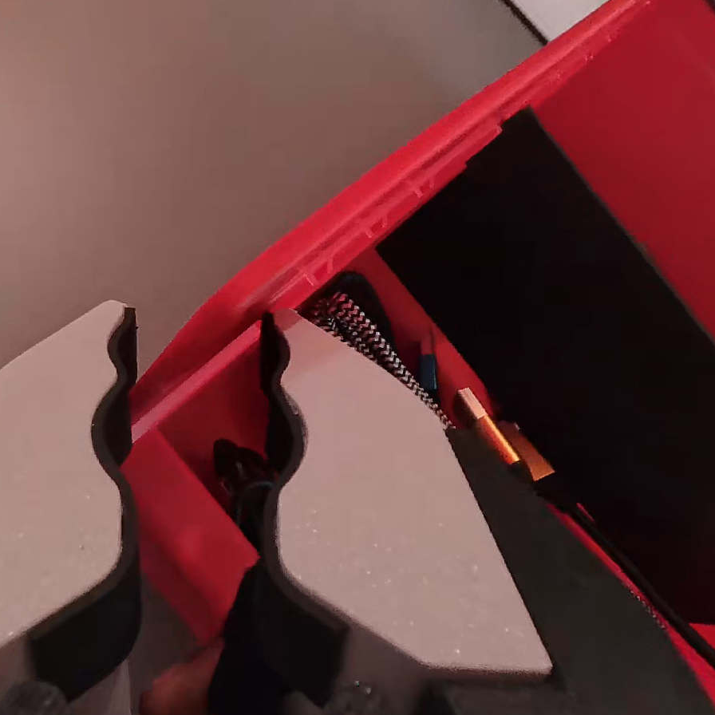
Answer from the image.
Looking through the camera, the spot at pixel 491,472 is about 9.4 cm away.
Looking through the camera, the spot at pixel 79,444 is about 8.3 cm away.
Looking through the camera, the spot at pixel 300,42 is about 28.3 cm away.
